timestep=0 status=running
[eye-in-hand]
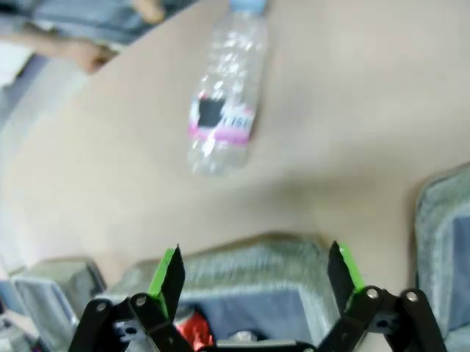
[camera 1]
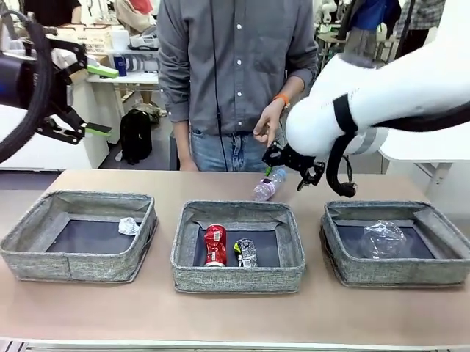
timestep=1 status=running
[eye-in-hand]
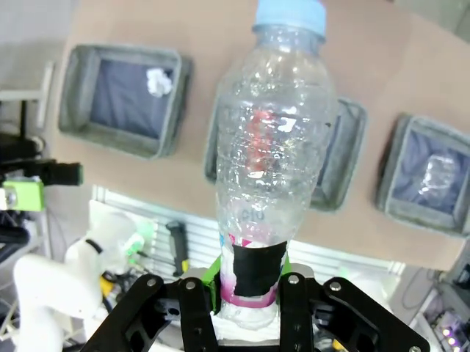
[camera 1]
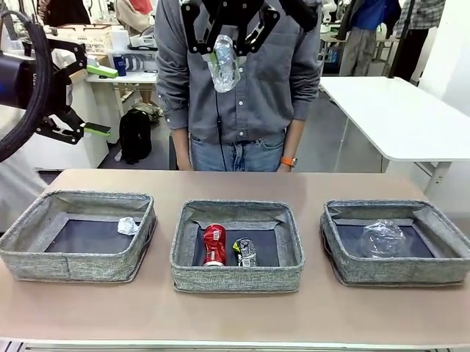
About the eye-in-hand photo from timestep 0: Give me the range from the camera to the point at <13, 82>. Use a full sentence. The point at <13, 82> appears at a camera distance of 178.2 centimeters.
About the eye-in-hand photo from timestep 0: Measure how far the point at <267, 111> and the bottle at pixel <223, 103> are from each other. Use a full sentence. In the real scene, the point at <267, 111> and the bottle at pixel <223, 103> are separated by 5.6 centimeters, point to point.
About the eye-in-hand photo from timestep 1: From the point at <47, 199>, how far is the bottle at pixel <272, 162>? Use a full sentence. The point at <47, 199> and the bottle at pixel <272, 162> are 225.2 centimeters apart.
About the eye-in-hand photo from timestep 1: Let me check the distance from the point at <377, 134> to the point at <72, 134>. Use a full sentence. From the point at <377, 134> to the point at <72, 134> it is 68.7 centimeters.
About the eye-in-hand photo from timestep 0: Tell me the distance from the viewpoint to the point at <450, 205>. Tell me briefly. The point at <450, 205> sits 14.7 centimeters from the camera.
